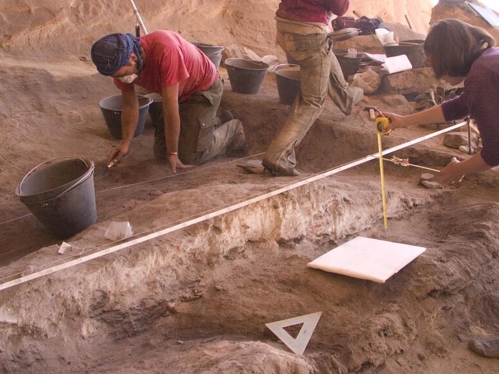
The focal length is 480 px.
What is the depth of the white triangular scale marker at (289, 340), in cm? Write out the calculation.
Edge pixels: (264, 324), (317, 324)
Real size across the line of sight ~ 25.5 cm
Apparent size = 317 - 264 = 53 px
Distance from the camera = focal length * real size / apparent size = 480 * 25.5 / 53 = 230.9 cm
